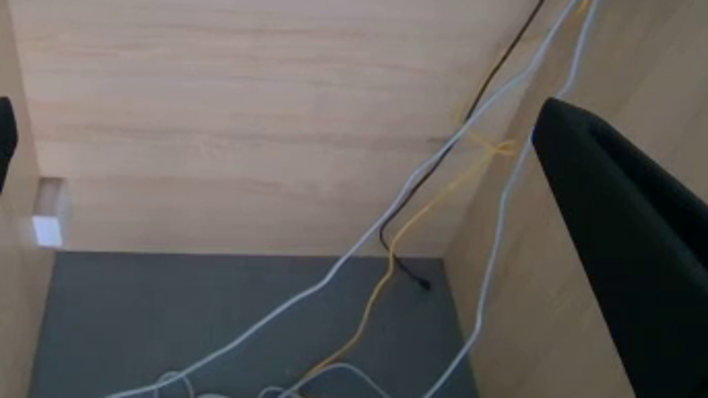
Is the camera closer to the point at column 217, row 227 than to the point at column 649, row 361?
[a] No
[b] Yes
a
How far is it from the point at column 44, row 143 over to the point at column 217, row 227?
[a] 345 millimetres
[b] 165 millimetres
a
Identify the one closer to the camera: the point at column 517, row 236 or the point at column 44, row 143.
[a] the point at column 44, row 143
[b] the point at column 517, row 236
a
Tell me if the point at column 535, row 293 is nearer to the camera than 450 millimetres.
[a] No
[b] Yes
a
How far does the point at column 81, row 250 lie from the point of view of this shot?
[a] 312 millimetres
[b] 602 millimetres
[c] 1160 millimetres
c
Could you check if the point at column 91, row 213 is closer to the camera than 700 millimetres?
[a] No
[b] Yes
a
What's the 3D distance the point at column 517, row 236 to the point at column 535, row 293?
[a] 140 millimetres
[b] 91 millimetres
b
